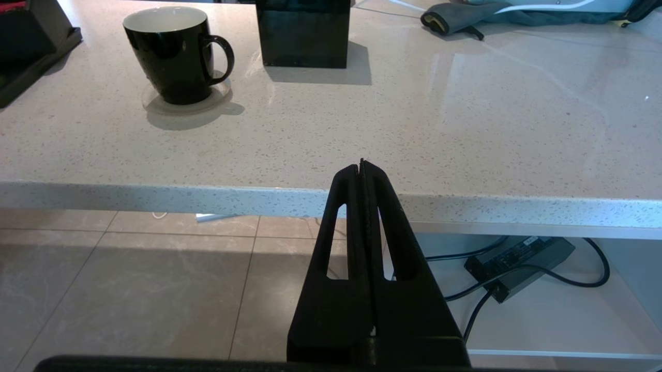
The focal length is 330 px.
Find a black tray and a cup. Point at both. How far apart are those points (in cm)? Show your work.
Black tray: at (19, 75), depth: about 43.3 cm
Cup: at (171, 40), depth: about 35.8 cm
Gap across the image: about 23.6 cm
Depth gap = 43.3 - 35.8 = 7.5 cm
Total distance = sqrt(gap across the image^2 + depth gap^2) = sqrt(23.6^2 + 7.5^2) = 24.8 cm
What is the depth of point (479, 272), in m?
0.649
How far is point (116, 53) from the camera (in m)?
0.503
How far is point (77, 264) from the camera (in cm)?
126.9
